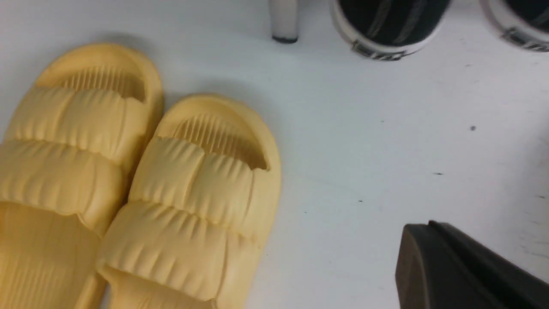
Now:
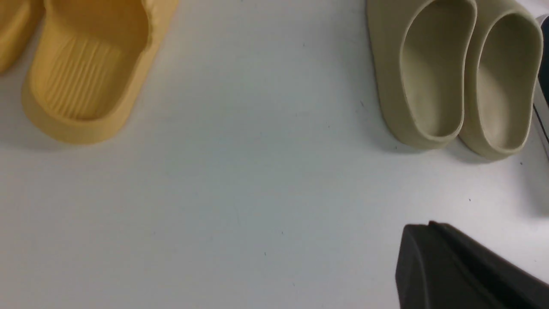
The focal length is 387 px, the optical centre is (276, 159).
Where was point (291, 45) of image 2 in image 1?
hidden
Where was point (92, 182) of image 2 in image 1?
out of view
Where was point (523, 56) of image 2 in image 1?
out of view
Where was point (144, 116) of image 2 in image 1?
out of view
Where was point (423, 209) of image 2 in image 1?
out of view
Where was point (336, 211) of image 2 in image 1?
out of view
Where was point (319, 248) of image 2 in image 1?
out of view
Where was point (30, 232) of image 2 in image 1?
out of view
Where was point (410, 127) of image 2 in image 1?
out of view
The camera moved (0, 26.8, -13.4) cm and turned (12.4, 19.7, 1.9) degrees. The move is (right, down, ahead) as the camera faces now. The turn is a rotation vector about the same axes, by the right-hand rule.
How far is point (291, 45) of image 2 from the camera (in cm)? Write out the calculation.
In image 1: hidden, so can't triangulate
Depth by eye ≈ 42.5 cm
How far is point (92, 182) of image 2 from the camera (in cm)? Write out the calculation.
In image 1: out of view, so can't triangulate
Depth by eye ≈ 32.2 cm
